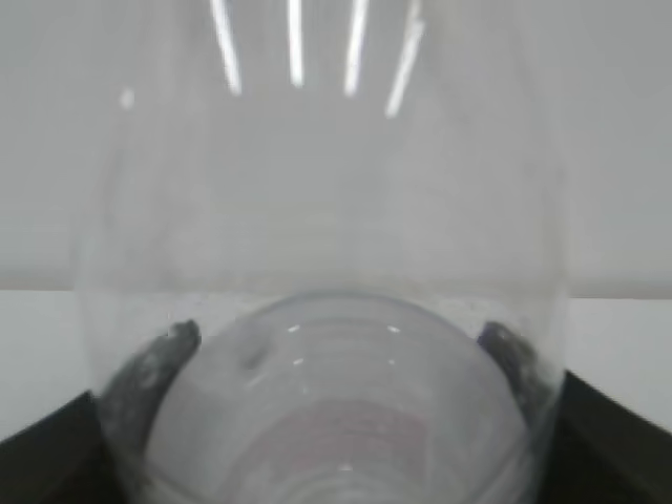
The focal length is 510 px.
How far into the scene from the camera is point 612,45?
0.24 meters

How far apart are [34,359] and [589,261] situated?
315 mm

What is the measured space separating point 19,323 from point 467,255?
263 millimetres

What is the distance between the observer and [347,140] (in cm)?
30.4

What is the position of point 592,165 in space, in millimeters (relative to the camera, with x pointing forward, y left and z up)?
(274, -134, 36)

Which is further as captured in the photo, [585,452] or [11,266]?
[11,266]

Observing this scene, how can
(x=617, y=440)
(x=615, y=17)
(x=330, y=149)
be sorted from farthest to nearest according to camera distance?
(x=330, y=149)
(x=615, y=17)
(x=617, y=440)

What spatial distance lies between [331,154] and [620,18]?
0.516 feet

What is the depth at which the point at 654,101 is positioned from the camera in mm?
253

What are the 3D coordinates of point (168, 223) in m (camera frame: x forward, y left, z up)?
(0.310, 0.102, 0.006)

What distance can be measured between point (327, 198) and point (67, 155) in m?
0.15

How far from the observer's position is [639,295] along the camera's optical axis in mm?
307

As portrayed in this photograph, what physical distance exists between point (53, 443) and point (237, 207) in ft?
0.80

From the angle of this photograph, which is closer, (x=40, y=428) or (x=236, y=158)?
(x=40, y=428)

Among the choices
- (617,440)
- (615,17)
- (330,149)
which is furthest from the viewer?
(330,149)

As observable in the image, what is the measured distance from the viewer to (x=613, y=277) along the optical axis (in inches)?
12.17

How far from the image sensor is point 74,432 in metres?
0.07

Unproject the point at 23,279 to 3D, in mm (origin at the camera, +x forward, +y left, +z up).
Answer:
(340, 206, -31)

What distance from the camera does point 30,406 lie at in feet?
0.82

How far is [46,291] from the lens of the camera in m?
0.32

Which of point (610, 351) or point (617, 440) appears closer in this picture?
point (617, 440)

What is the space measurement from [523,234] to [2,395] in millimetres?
290

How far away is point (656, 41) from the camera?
0.778 feet
